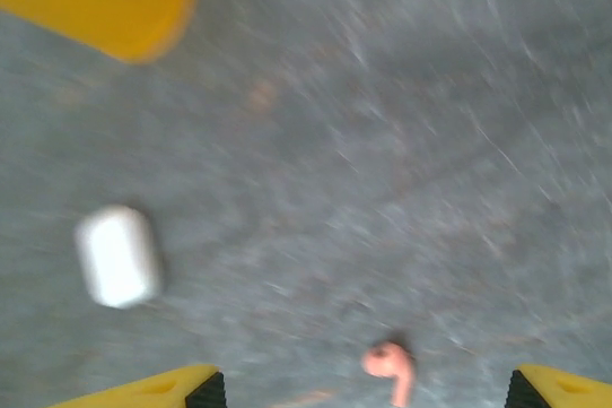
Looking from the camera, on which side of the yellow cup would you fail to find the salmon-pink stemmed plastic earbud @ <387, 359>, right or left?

left

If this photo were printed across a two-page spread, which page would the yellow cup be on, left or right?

left

